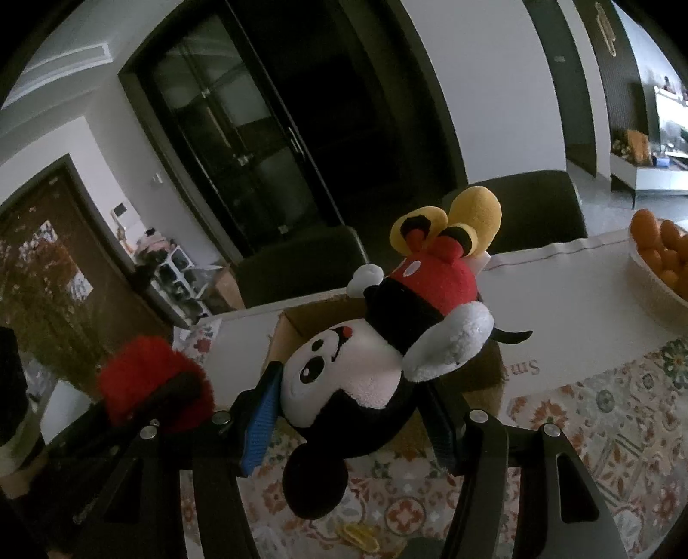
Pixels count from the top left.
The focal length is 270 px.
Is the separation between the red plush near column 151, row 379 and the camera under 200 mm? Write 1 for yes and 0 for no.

1

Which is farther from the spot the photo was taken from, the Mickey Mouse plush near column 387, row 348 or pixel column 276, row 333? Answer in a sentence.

Of the Mickey Mouse plush near column 387, row 348 and pixel column 276, row 333, the camera is farther from pixel column 276, row 333.

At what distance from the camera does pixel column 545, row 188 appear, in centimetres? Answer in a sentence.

The range from the camera to pixel column 545, row 188 is 44 cm.

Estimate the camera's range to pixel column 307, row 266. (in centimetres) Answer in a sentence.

Pixel column 307, row 266 sits 62 cm from the camera.

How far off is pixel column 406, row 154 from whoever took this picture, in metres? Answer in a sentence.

Pixel column 406, row 154 lies at roughly 1.22 m from the camera.

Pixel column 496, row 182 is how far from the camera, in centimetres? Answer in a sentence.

The camera is separated from pixel column 496, row 182 by 48 cm.

